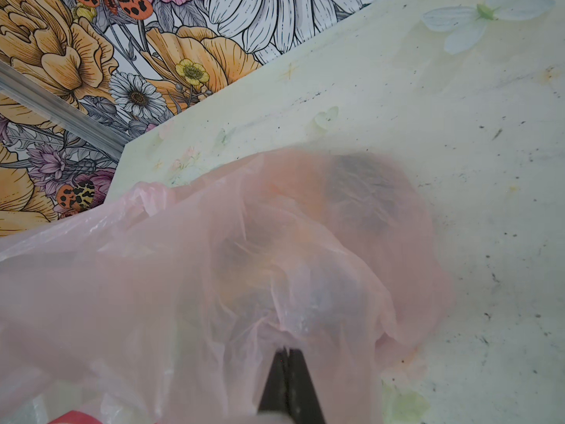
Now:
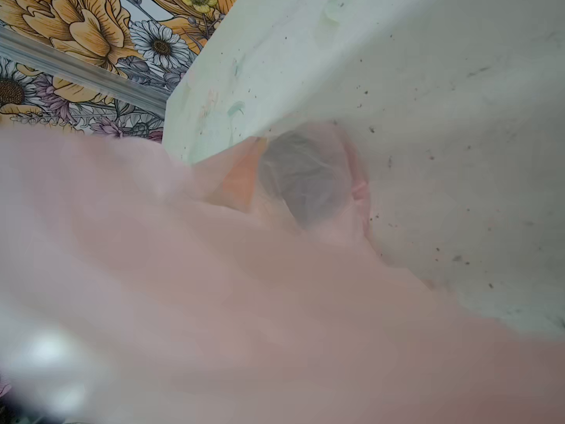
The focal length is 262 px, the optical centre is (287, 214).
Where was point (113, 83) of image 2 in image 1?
[68, 115]
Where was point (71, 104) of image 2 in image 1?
[11, 123]
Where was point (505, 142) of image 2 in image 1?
[442, 230]
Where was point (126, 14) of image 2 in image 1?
[114, 63]
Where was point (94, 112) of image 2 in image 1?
[37, 137]
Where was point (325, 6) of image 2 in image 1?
[315, 116]
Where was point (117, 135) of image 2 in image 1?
[57, 166]
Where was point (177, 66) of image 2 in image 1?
[147, 117]
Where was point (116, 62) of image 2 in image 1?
[81, 97]
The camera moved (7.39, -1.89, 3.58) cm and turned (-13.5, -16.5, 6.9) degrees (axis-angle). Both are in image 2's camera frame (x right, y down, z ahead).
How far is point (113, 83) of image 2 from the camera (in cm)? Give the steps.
In image 1: (68, 115)
Lens distortion: small, but non-square pixels can throw off triangulation
Estimated depth ≈ 67.9 cm
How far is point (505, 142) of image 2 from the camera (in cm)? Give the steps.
In image 1: (442, 230)
Lens distortion: small
Without the rotation = (442, 230) rotated by (13.5, 16.5, -6.9) degrees = (572, 133)
Shift in x = 572 − 505 = 67 px
Pixels from centre = 572 − 287 = 285 px
Depth = (focal length × move right − pixels from centre × move ahead) / shift = (262 × 7.39 − 285 × 3.58) / 67 = (1936.18 − 1020.3) / 67 = 915.88 / 67 = 13.7 cm
